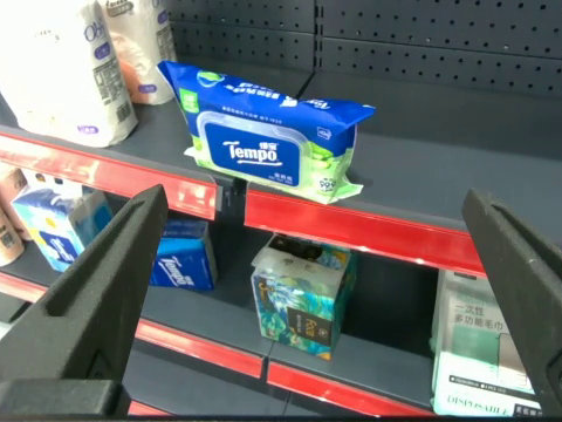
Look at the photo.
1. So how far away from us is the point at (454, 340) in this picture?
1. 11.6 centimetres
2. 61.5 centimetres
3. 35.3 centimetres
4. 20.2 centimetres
2
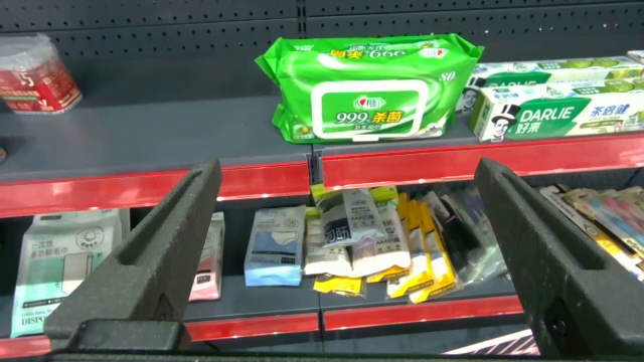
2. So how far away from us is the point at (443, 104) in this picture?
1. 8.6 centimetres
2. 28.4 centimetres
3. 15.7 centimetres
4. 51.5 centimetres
2
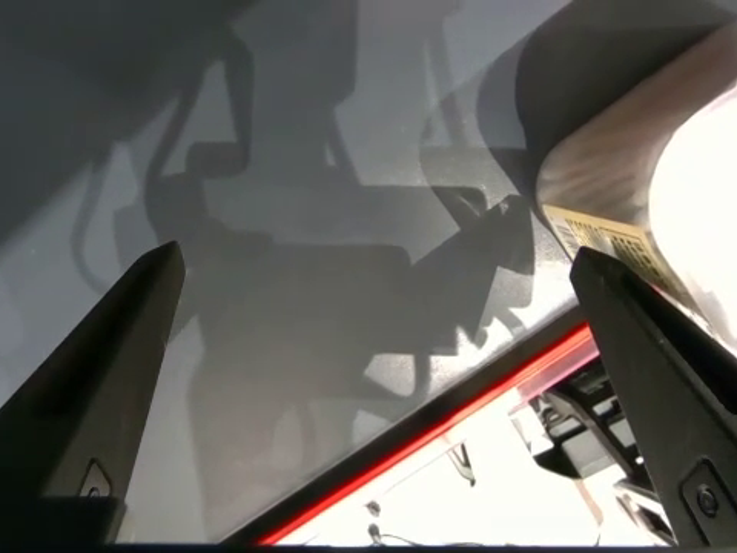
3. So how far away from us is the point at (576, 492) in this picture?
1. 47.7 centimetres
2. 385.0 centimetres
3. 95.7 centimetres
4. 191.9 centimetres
3
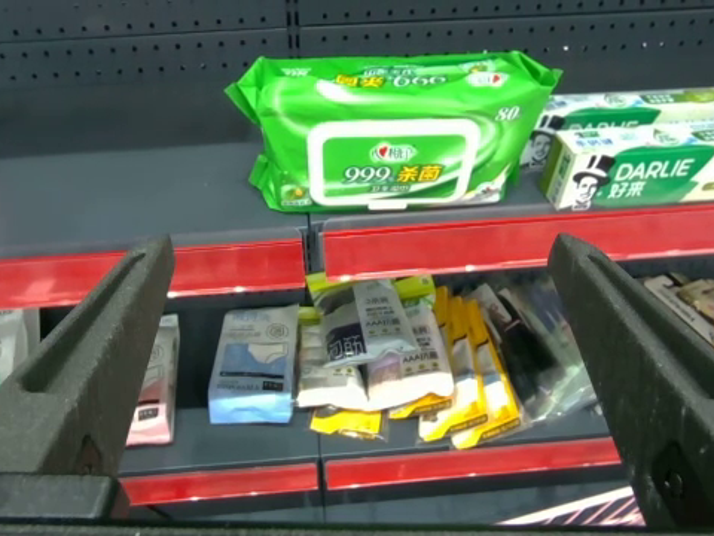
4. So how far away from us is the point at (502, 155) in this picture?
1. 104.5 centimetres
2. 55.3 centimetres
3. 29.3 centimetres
3
